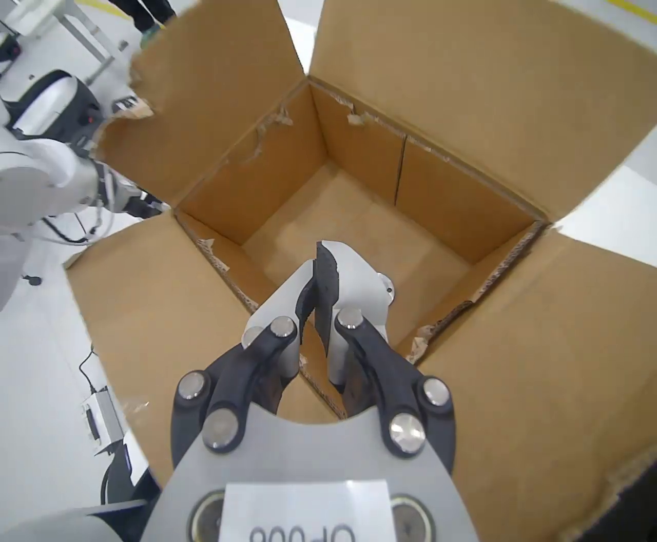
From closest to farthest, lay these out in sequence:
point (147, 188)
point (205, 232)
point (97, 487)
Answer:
point (147, 188)
point (205, 232)
point (97, 487)

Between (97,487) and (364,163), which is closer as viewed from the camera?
(364,163)

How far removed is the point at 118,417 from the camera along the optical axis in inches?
41.76

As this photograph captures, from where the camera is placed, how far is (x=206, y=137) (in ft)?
0.859

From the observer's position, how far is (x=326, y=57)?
0.863ft

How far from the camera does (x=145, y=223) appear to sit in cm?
27.0

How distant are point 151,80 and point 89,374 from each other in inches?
60.16

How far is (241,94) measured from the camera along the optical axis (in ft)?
0.845

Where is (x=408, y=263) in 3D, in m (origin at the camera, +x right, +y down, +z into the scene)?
(0.131, 0.002, 0.358)

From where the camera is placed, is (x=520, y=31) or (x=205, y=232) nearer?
(x=520, y=31)

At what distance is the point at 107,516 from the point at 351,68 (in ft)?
2.845

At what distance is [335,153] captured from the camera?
39.6 cm

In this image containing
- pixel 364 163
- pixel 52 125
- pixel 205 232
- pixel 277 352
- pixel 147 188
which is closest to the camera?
pixel 277 352

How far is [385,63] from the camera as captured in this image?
225mm

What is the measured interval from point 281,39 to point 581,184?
11.97 inches

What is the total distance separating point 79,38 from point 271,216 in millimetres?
2440

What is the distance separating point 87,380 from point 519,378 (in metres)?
1.679

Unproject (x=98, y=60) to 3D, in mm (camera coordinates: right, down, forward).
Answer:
(-1745, -1611, 1789)

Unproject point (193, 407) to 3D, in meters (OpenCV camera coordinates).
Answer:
(-0.034, 0.039, 0.066)

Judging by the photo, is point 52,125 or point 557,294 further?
point 52,125

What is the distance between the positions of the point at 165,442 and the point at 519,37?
382 millimetres

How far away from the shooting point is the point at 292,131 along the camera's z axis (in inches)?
13.01

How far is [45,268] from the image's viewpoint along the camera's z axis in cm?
138.5
